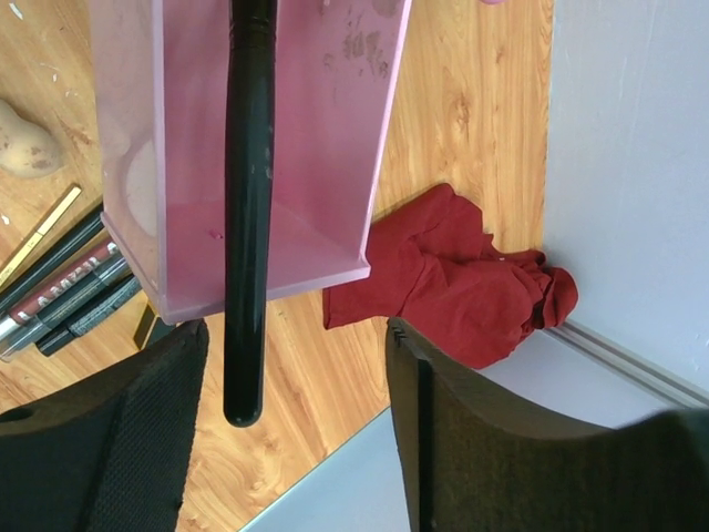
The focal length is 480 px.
### Estimate the distance between the camera and the black brush at pixel (243, 223). In centimetres, please.
11.7 cm

### I want the one farther from the camera, the surface at (4, 398) or the open pink drawer at pixel (328, 133).
the surface at (4, 398)

### Under 50 cm from the camera, the surface at (65, 366)?
yes

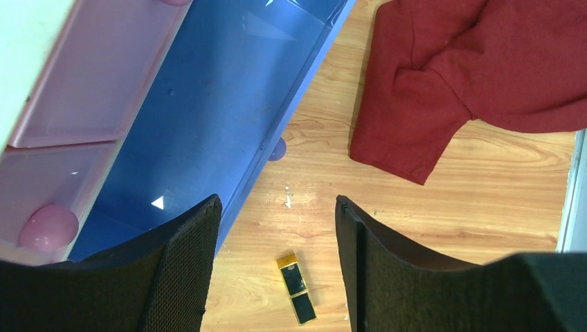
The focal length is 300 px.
### Estimate the distance between the camera and the surface at (553, 180). In centimetres, please.
39.0 cm

### I want the one farther from the camera, the pink drawer at pixel (97, 76) or the surface at (493, 246).
the surface at (493, 246)

### Under 20 cm from the camera, the surface at (524, 249)?
no

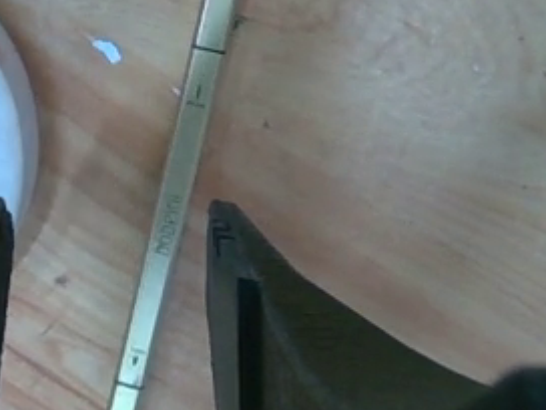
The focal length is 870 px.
### Estimate the distance between the camera and the surface at (354, 284). In centimetres, please.
18.2 cm

### I want the one farther from the camera, the surface at (284, 324) or the surface at (123, 165).
the surface at (123, 165)

### Under 40 cm from the camera, the gold pencil at pixel (185, 161)?
yes

